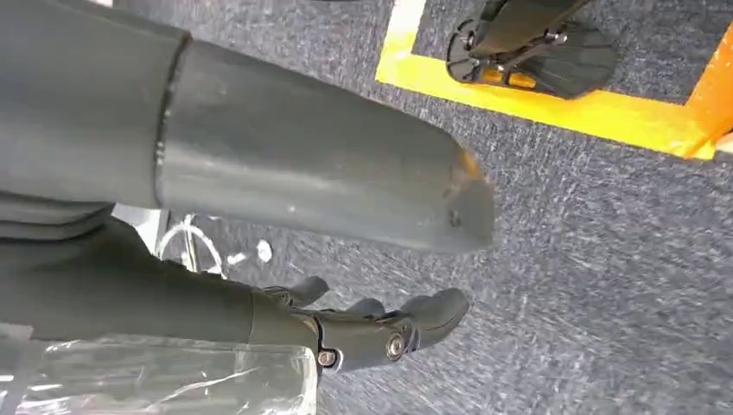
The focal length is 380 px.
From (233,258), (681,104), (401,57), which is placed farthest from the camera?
(233,258)

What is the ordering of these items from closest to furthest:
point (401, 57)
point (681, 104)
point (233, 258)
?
point (681, 104), point (401, 57), point (233, 258)

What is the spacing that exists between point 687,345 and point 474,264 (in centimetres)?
27.4

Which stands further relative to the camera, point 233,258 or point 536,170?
point 233,258

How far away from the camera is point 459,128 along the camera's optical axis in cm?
57.7

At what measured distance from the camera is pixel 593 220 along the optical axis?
493 millimetres

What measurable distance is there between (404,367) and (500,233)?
1.021 ft

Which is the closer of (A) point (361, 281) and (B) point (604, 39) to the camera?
(B) point (604, 39)

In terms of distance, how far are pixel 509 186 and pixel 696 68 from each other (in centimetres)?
24.2

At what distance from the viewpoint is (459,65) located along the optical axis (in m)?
0.556

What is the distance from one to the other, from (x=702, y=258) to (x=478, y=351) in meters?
0.321

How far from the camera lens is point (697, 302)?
1.456 feet

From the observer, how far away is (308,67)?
722 millimetres

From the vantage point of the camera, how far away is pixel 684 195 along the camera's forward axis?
17.29 inches

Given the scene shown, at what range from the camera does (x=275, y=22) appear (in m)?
0.752

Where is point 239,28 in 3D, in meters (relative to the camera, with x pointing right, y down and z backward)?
(-0.279, -0.398, -0.811)

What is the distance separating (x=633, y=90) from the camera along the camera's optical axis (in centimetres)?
45.3

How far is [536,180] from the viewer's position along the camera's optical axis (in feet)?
1.724

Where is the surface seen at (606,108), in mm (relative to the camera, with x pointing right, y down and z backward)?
(304, -129, -471)

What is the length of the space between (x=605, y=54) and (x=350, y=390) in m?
0.719

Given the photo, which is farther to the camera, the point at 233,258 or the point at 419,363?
the point at 233,258

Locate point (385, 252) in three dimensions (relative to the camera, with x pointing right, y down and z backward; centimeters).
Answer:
(3.4, 7.7, -67.7)

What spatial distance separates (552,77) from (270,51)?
0.548 meters
